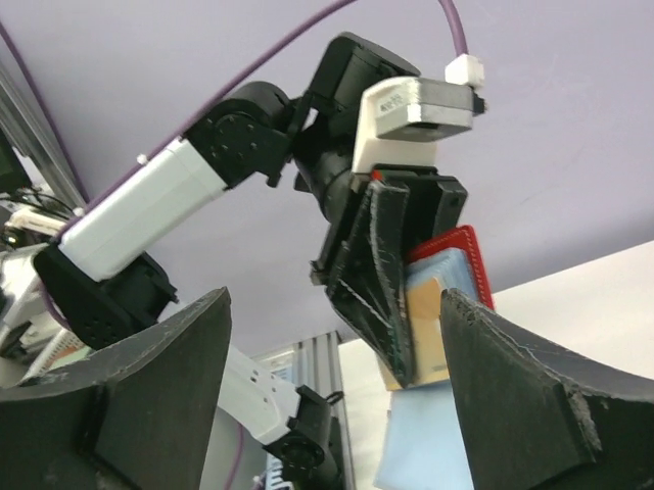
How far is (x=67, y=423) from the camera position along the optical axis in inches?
2.41

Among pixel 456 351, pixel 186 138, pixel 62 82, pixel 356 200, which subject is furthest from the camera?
pixel 62 82

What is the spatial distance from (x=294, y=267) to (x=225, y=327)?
0.665 meters

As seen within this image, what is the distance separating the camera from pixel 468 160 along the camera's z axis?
726 millimetres

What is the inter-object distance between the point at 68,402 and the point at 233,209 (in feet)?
2.308

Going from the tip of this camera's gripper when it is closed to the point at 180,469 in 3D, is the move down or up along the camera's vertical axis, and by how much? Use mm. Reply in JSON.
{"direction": "down", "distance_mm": 34}

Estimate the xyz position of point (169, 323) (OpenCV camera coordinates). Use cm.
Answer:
(-3.9, 1.9, 11.0)

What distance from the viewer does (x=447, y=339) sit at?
0.138m

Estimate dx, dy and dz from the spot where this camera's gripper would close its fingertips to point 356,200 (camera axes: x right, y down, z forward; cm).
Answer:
(1.5, -4.4, 12.0)

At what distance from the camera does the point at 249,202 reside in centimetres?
74.4

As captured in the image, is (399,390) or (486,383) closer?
(486,383)

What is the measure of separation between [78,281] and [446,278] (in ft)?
1.091

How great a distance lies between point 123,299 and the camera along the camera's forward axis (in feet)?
1.424

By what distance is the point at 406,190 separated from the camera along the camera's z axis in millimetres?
253

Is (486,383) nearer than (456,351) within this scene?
Yes

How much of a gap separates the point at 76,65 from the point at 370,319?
0.603m

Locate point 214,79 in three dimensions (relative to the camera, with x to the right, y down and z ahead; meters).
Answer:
(-0.165, -0.243, 0.652)

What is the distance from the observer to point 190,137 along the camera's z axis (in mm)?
337

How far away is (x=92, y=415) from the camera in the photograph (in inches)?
2.64

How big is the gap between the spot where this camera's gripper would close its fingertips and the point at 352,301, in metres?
0.150

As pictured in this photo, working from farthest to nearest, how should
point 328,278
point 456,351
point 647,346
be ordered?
1. point 647,346
2. point 328,278
3. point 456,351

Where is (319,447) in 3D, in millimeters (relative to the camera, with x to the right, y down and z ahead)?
(-9, 235, 510)

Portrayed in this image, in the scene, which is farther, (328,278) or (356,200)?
(328,278)

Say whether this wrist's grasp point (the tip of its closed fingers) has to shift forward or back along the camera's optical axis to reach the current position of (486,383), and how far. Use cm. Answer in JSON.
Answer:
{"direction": "back", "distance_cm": 4.8}

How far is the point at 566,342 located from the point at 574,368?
0.667m

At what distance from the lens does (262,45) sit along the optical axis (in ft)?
2.077

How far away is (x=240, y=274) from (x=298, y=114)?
52.3cm
